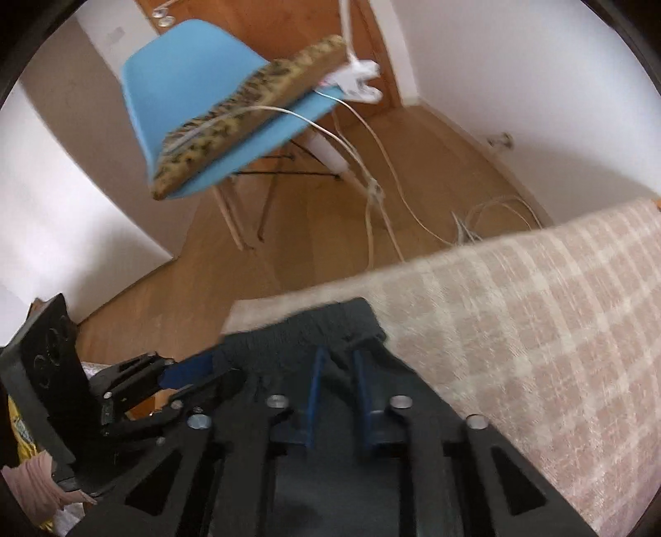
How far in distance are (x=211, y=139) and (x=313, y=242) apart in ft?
1.659

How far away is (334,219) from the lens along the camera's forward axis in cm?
80.9

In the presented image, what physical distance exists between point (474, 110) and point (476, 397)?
88.3 cm

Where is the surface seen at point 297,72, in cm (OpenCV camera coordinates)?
(-5.5, -31.2, 27.6)

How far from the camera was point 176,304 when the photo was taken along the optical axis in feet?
3.012

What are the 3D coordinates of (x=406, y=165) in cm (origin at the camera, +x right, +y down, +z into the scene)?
(24.8, -41.1, 79.1)

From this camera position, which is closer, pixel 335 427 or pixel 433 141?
pixel 335 427

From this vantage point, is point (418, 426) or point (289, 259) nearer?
point (418, 426)

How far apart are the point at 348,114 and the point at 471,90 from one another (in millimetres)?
668

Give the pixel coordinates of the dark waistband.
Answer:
(302, 331)

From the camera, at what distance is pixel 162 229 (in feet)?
3.433

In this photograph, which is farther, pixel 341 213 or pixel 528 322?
pixel 341 213

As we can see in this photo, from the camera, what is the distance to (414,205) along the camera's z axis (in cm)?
69.0

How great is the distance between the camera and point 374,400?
3.11 inches

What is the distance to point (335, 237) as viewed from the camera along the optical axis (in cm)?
76.5

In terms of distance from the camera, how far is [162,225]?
1.052m

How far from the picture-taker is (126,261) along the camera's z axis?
3.368 feet

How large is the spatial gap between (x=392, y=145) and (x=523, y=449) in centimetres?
102.9
